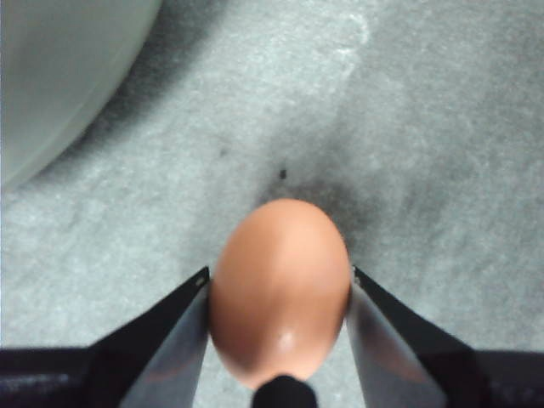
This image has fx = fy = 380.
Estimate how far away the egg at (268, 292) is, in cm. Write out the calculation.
Real span ≈ 3.9 cm
Opposite edges: (212, 281), (345, 308)
Span in the image = √((345 - 212)² + (308 - 281)²) = 136 px
Distance = focal length × real span / span in the image = 380 × 3.9 / 136 = 10.9 cm
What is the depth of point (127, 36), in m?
0.112
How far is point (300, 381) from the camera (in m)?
0.067
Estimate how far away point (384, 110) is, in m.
0.138
